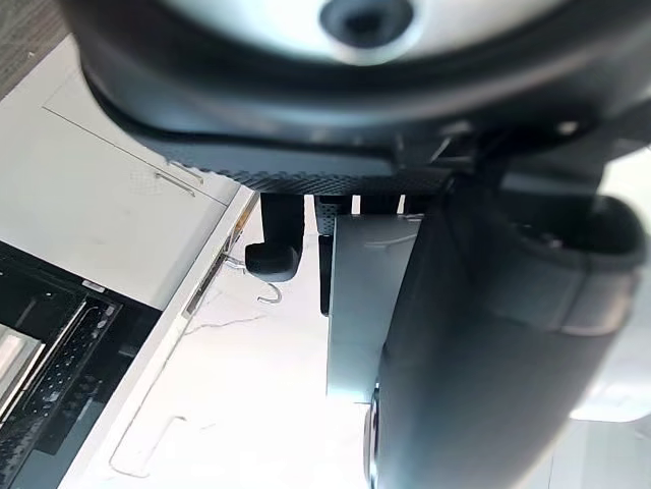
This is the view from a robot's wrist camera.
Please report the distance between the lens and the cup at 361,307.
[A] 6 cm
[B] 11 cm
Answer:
B
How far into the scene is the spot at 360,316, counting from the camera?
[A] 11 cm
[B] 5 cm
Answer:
A
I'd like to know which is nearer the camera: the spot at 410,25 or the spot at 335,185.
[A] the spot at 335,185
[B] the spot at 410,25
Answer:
B
